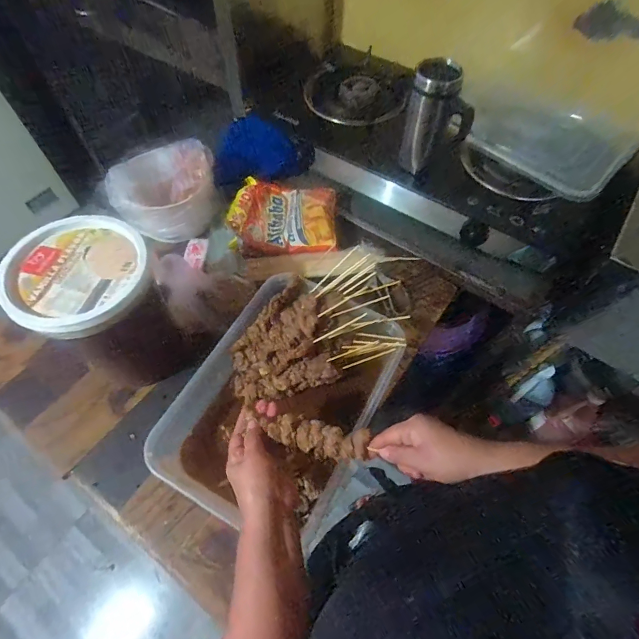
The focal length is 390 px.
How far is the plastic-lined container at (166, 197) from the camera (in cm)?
77.9
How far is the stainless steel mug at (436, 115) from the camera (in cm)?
69.7
